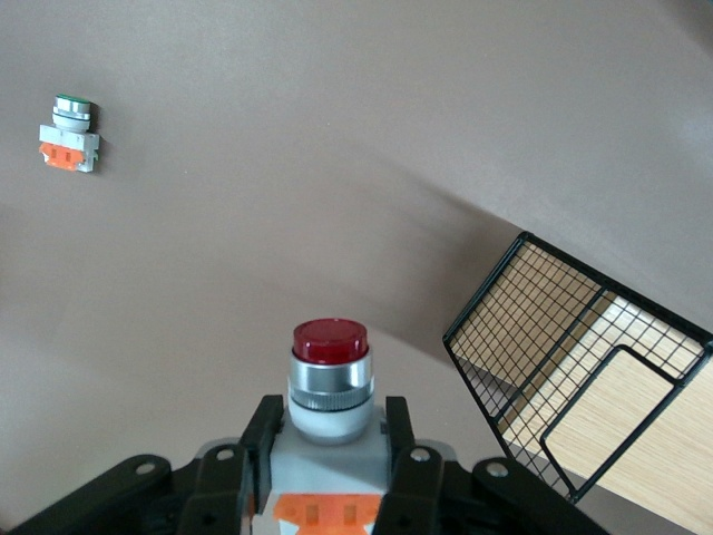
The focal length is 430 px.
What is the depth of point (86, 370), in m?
0.490
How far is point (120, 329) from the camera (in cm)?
47.7
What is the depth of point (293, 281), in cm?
47.4
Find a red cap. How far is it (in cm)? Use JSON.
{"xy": [330, 340], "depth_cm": 13.2}
